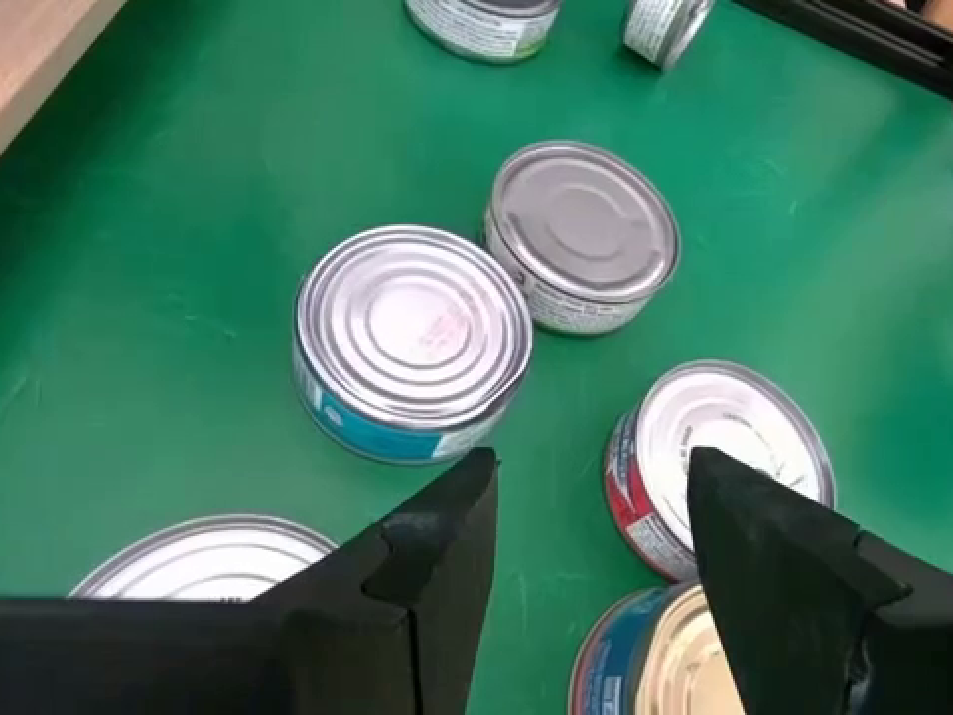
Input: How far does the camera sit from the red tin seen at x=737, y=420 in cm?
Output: approx. 24.6 cm
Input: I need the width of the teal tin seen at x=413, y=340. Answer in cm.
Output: approx. 7.8 cm
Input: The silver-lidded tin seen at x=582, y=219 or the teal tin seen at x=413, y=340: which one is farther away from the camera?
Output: the silver-lidded tin
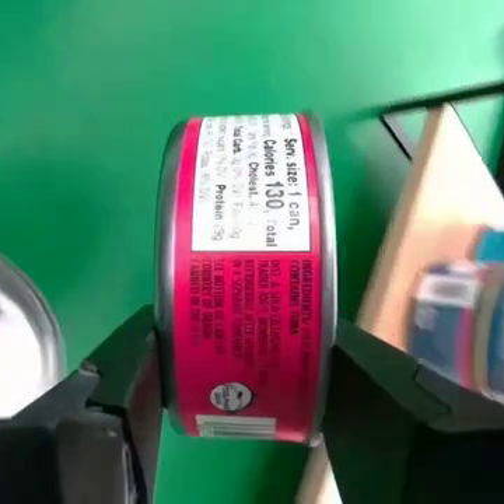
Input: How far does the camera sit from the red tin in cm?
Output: approx. 8.5 cm
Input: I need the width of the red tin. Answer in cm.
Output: approx. 3.4 cm
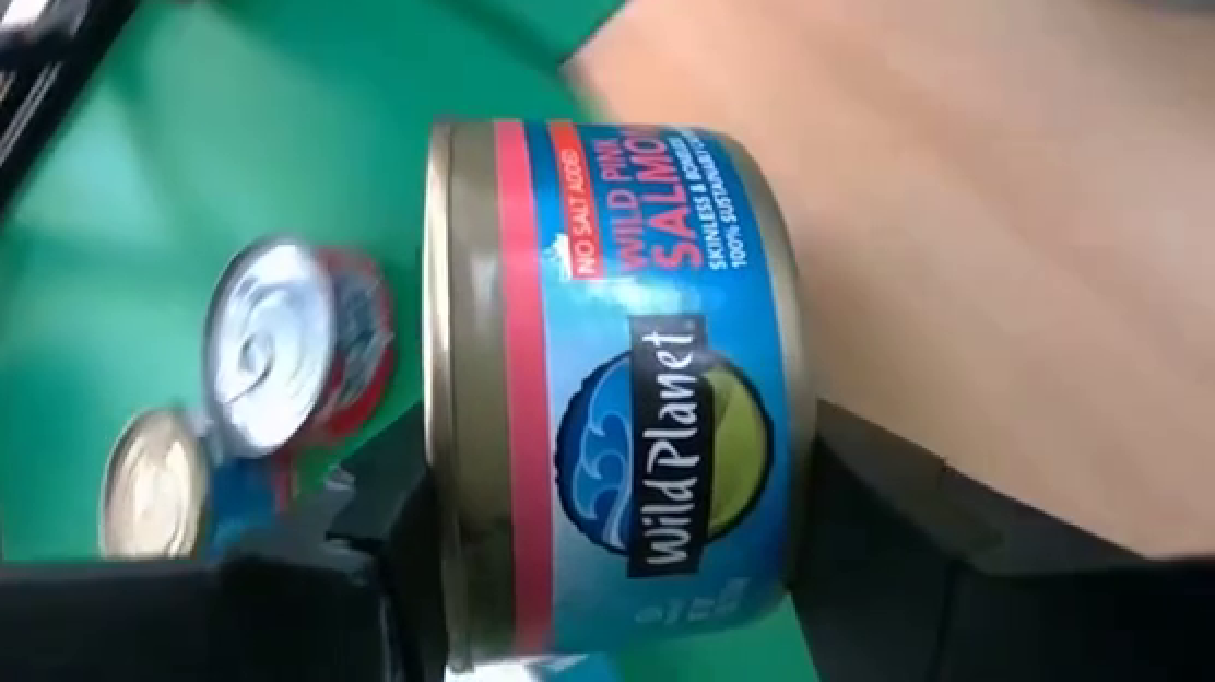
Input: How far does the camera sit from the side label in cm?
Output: approx. 8.6 cm
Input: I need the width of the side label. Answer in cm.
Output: approx. 3.3 cm
